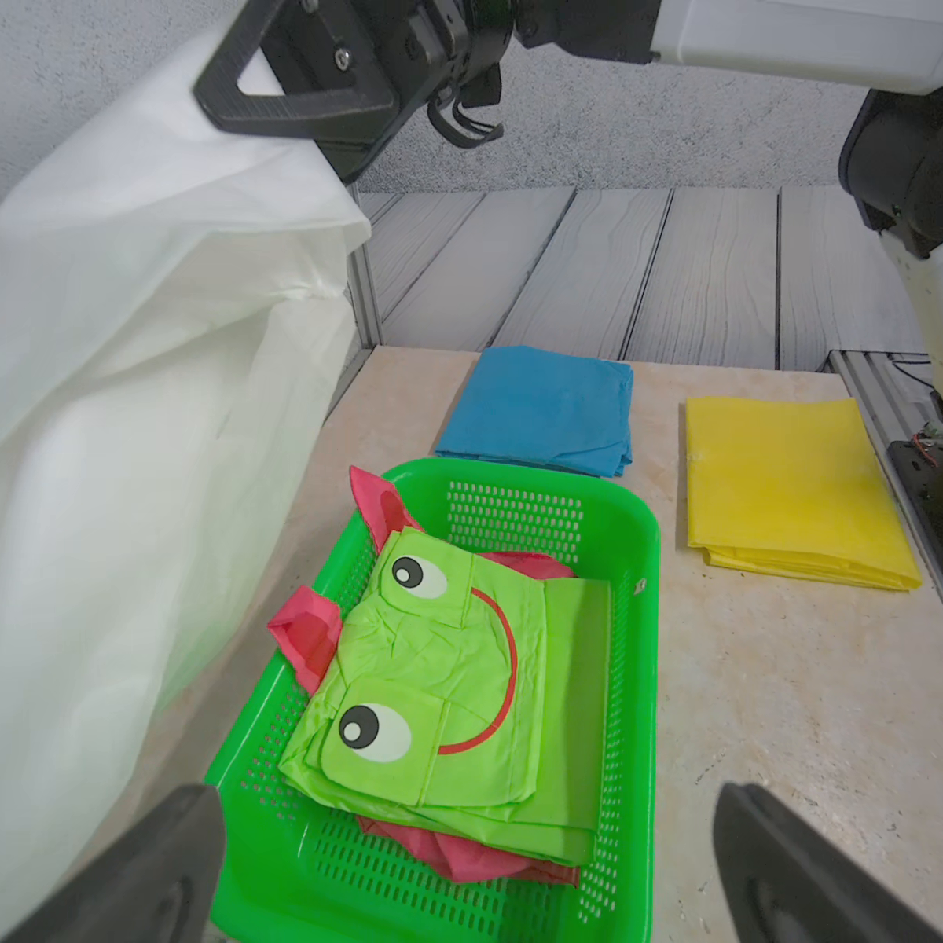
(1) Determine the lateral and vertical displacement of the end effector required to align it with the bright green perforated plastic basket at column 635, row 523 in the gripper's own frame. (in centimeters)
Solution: 15.3 cm right, 12.7 cm down
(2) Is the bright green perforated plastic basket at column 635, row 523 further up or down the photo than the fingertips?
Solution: up
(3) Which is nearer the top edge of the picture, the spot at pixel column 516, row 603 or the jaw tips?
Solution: the spot at pixel column 516, row 603
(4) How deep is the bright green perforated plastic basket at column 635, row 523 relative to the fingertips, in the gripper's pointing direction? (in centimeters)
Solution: 32.2 cm
